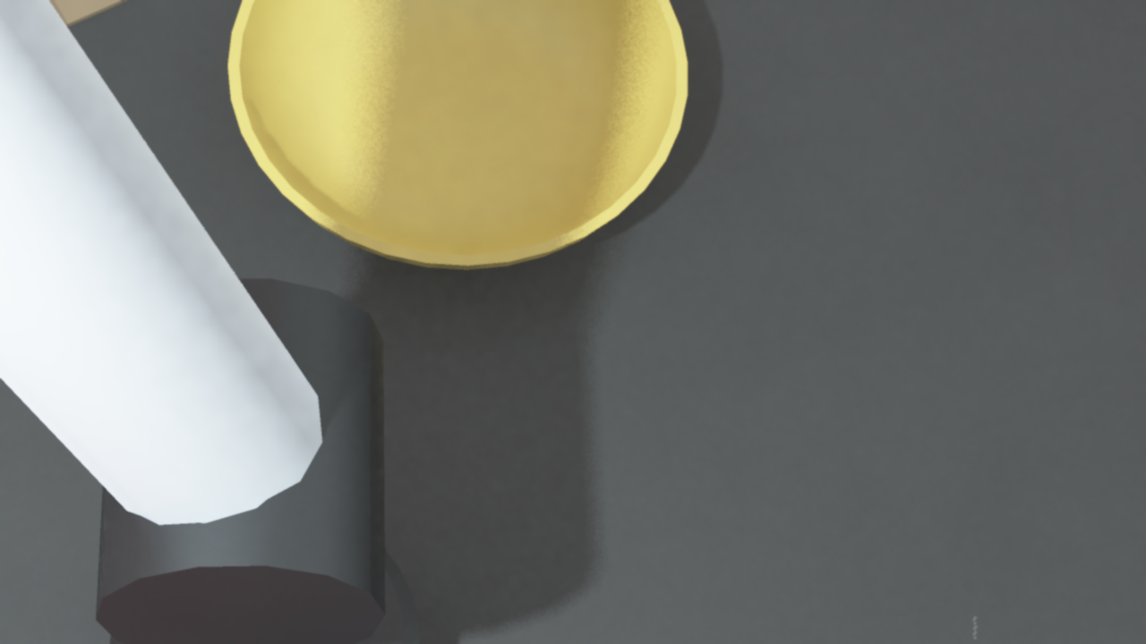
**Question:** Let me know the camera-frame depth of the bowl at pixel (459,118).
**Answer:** approximately 67.6 cm

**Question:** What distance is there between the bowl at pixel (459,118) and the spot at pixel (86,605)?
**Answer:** approximately 17.6 cm

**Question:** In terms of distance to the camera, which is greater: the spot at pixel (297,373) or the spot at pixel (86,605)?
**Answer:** the spot at pixel (86,605)

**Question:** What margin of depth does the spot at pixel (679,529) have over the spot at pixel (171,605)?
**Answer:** approximately 16.6 cm

